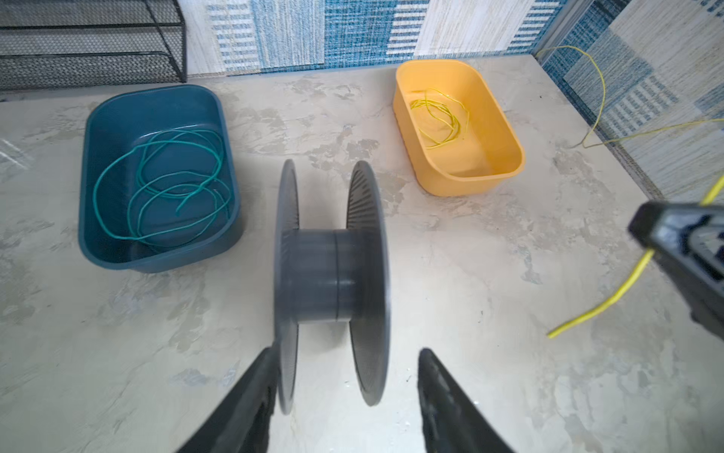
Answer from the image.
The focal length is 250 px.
Q: Compute the distance along the gripper's forward axis from the finger tips to the orange tub at column 470, row 184.
A: about 28.6 cm
Q: is the orange tub at column 470, row 184 more right than the gripper fingers
A: yes
